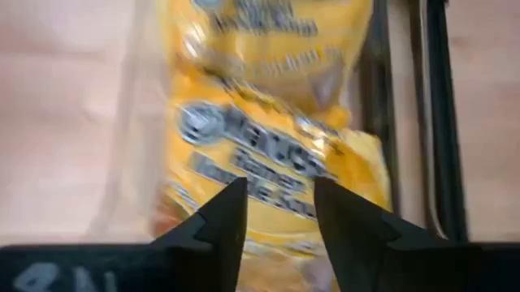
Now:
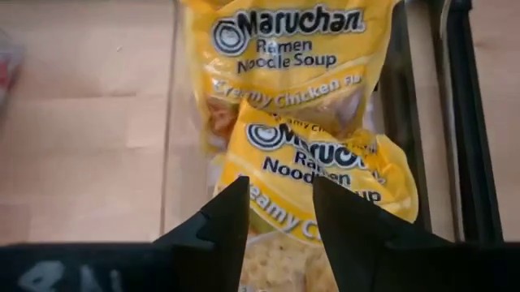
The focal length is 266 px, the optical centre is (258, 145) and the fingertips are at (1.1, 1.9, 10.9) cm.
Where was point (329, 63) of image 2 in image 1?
[309, 33]
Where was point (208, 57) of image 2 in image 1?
[182, 12]
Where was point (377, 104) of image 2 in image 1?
[354, 86]
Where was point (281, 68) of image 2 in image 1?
[259, 32]
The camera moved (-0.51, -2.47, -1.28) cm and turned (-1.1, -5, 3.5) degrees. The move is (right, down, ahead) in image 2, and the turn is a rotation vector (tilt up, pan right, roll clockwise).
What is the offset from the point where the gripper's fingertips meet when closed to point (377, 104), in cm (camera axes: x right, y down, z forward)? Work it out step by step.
In image 1: (354, 86)
Lens distortion: small
Corrected for the turn = (354, 86) rotated by (1.1, 5, -3.5) degrees = (378, 72)
Disparity in y = 72 - 104 = -32 px
Pixels from centre = 72 - 145 = -73 px
Depth = (focal length · move down - pixels from centre · move ahead) / disparity = (266 · (-2.47) - (-73) · (-1.28)) / (-32) = (-657.02 - 93.44) / (-32) = -750.46 / (-32) = 23.5 cm
Right of the camera = (x - centre x) · depth / focal length = (377 - 258) · 23.5 / 266 = 10.5 cm
Down from the camera = (y - centre y) · depth / focal length = (104 - 145) · 23.5 / 266 = -3.6 cm
From the fingertips = (right, down, depth) - fingertips = (10.5, -3.6, 23.5) - (1.1, 1.9, 10.9) = (9.4, -5.5, 12.6) cm
Between the fingers? no
